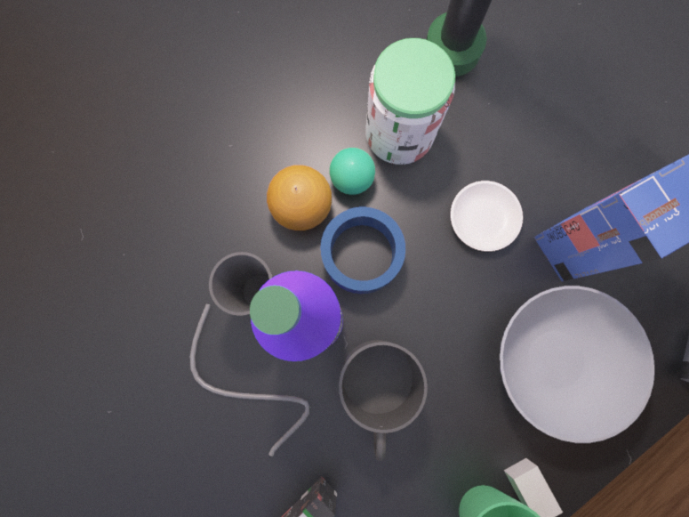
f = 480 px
Q: Okay, how far behind the box at (629, 223) does the bowl at (486, 215) sit, in m? Leave out the unit.
A: 0.185
Q: How far is point (588, 383) from me, looking through this camera, in m? Leave out the unit.
A: 0.568
Q: Is point (246, 234) more than 0.3 meters from where the picture was taken?
A: Yep
Q: Let me check the distance from point (493, 310) to the bowl at (486, 215). Answer in m. Leave out the unit.
A: 0.119
Q: What's the z-distance of point (493, 310) from the camera, in m? Leave out the unit.
A: 0.588
Q: In this picture, how far from the camera is point (127, 270), in m? Leave out the unit.
A: 0.600
